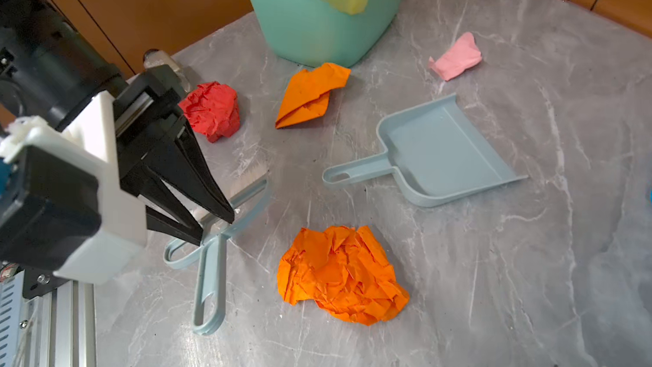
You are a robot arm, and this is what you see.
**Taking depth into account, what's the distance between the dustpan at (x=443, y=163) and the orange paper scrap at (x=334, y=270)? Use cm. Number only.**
16.6

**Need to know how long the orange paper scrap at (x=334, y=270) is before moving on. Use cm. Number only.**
11.7

